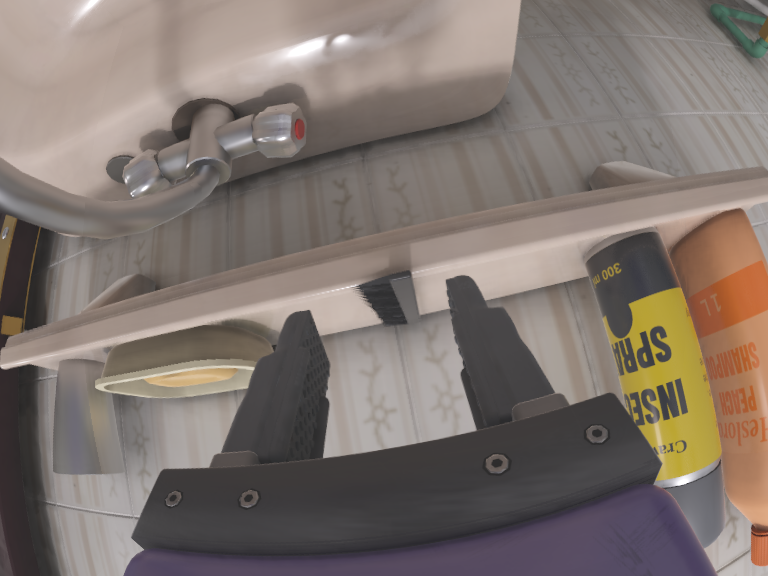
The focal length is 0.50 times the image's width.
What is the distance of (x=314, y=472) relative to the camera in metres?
0.062

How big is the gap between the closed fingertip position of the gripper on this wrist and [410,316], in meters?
0.124

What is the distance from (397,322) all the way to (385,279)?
0.121 meters

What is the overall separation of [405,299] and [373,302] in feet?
0.060

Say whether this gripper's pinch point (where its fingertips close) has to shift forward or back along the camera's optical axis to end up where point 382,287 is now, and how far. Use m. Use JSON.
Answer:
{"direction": "forward", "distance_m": 0.036}

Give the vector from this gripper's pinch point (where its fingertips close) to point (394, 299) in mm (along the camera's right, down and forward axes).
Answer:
(6, -8, 66)

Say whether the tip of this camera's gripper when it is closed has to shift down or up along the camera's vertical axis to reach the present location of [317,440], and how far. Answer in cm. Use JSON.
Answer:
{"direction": "down", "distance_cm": 3.4}

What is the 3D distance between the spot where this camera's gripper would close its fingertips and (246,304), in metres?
0.087

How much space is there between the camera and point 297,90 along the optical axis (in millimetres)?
288

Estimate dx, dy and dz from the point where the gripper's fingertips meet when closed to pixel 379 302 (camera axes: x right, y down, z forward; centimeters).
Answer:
(-0.3, -0.6, 6.7)

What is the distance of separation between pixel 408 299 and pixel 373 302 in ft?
0.066

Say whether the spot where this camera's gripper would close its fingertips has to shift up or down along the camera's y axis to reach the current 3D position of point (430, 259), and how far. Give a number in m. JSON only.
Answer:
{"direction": "up", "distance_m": 0.029}

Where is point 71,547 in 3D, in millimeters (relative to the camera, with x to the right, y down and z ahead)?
(-374, 311, 277)

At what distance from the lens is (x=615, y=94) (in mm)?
364

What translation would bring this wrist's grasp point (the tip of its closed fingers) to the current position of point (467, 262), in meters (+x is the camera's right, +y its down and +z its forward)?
(0.042, -0.027, 0.038)

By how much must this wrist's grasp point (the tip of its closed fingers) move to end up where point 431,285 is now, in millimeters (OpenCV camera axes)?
(30, -16, 90)

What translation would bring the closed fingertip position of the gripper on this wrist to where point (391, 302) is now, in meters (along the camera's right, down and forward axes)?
(0.004, -0.006, 0.070)

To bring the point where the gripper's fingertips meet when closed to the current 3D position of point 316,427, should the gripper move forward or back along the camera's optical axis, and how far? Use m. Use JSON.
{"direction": "back", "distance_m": 0.034}

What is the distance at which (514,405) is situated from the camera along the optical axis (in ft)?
0.256

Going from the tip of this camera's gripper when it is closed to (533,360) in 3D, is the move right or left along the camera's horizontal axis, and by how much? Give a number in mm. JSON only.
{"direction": "right", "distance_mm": 37}
